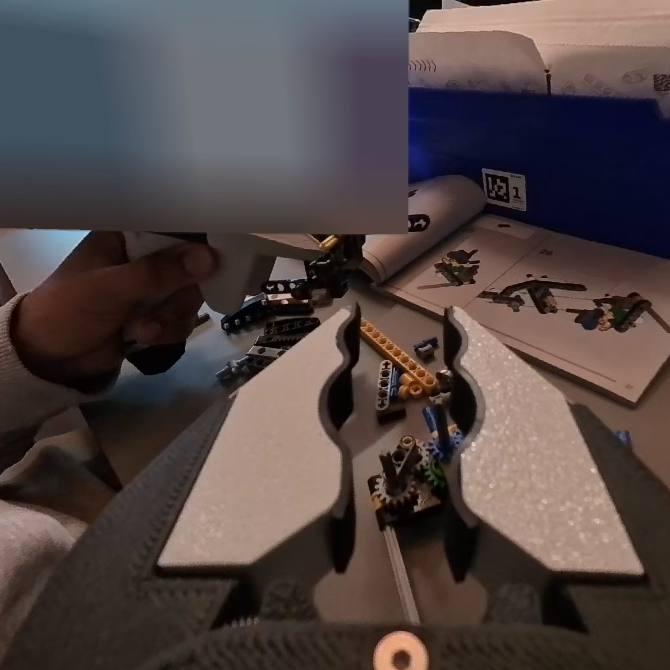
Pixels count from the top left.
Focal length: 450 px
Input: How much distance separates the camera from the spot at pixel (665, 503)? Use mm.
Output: It's about 64 millimetres away.
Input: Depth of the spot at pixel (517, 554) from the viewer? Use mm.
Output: About 61 millimetres from the camera.
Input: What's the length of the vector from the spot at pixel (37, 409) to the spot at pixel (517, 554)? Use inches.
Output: 12 inches
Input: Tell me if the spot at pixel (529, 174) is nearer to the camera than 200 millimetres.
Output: no
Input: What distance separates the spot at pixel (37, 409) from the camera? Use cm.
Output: 29 centimetres.
